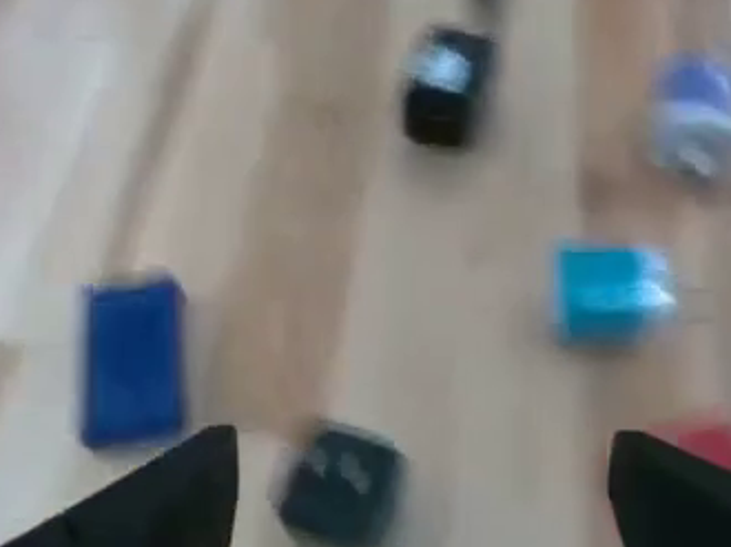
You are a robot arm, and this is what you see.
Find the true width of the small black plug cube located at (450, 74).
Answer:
30 mm
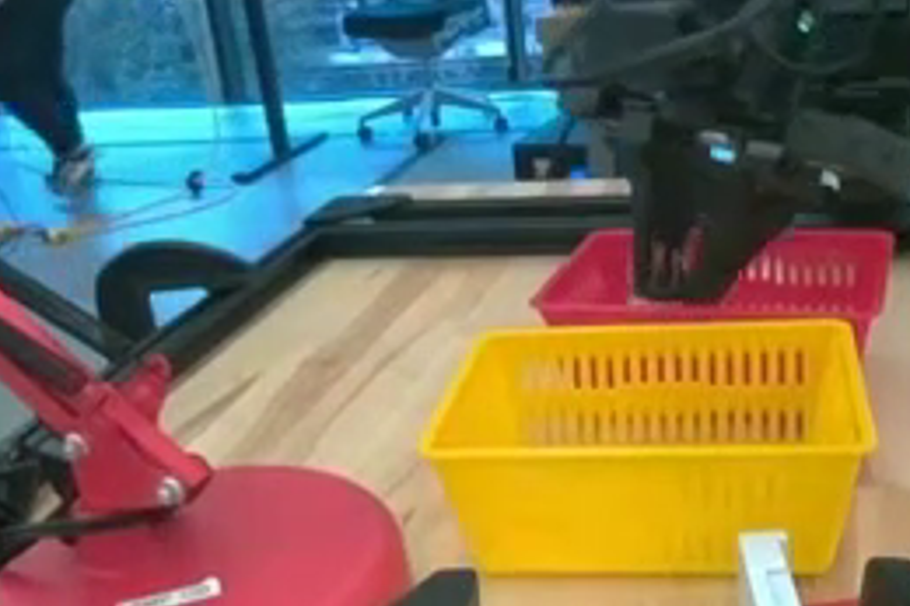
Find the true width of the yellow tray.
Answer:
154 mm
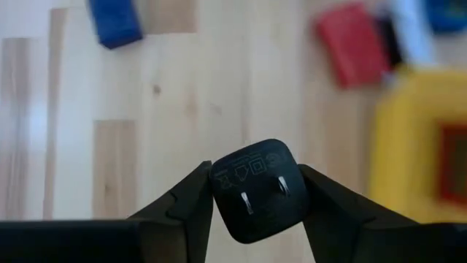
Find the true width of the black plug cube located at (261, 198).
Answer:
33 mm
